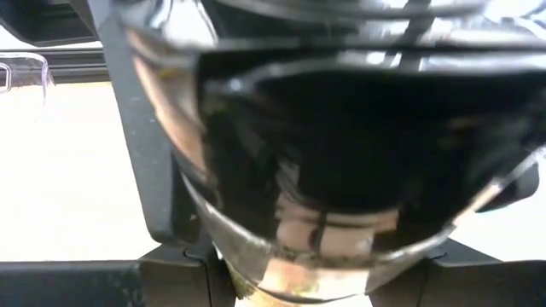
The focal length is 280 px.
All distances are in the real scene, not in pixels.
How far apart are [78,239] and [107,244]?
0.028 meters

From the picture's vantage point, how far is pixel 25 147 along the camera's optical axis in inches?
12.27

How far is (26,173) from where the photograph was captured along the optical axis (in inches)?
11.31

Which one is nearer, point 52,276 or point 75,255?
point 52,276

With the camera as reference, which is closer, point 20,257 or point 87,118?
point 20,257

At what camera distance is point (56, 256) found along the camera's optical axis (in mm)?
231

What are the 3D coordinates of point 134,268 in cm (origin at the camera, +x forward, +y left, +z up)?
(3.4, 1.8, -1.4)

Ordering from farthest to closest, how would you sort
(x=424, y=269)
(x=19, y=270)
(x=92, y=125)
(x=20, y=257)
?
(x=92, y=125), (x=20, y=257), (x=424, y=269), (x=19, y=270)

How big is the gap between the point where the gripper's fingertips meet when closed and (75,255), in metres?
0.228

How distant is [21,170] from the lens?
0.290 meters

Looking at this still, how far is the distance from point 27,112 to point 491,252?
54.1cm

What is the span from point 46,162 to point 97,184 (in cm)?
7.1

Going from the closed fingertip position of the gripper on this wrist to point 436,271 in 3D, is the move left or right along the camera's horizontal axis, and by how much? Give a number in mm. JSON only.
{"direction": "right", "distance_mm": 22}

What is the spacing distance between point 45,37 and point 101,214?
0.207 meters

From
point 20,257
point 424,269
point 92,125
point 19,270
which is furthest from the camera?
point 92,125

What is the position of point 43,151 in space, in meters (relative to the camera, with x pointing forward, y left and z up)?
(0.310, 0.262, 0.006)

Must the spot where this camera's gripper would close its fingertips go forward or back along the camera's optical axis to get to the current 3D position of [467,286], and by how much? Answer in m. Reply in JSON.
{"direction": "back", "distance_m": 0.063}

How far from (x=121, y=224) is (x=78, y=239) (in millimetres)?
35

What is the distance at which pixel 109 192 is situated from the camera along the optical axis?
0.279m

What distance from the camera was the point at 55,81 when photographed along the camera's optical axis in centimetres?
40.1

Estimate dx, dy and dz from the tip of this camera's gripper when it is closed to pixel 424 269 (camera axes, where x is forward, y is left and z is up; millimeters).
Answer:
(-51, -22, -5)

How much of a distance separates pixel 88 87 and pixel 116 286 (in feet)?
1.508

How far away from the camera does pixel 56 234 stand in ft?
0.801

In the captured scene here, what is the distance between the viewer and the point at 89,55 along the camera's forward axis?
421 mm

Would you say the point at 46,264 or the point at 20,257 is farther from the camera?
the point at 20,257

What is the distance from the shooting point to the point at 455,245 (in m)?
0.065

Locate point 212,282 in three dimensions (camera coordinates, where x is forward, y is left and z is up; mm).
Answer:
(61, 14, -28)
